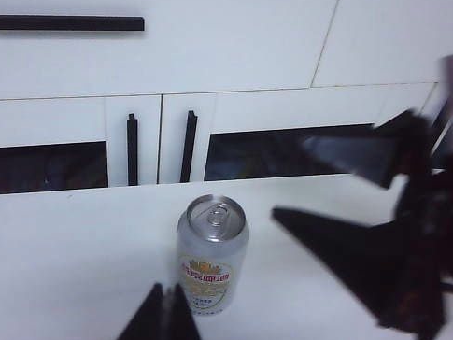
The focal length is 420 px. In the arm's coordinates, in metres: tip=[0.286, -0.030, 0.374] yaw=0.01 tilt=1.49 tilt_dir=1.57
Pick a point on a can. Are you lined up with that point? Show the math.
Can: at (212, 253)
Where the gripper would land if it went straight down: below the image
Offset right in the image ≈ 0.030 m
Offset up in the image ≈ 0.185 m
Image right, in the arm's axes = (cos(yaw), sin(yaw)) = (cos(0.01), sin(0.01)) = (1.000, 0.010)
Image up, in the arm's axes = (-sin(yaw), cos(yaw)) = (-0.010, 1.000)
Move = offset right × image right + offset up × image up = 0.030 × (1.000, 0.010) + 0.185 × (-0.010, 1.000) = (0.028, 0.185) m
New position = tip + move = (0.286, -0.030) + (0.028, 0.185) = (0.314, 0.155) m
Length of the move = √(0.028² + 0.185²) = 0.187 m
Lined up (within 0.02 m)? 0.187 ≥ 0.02, so no
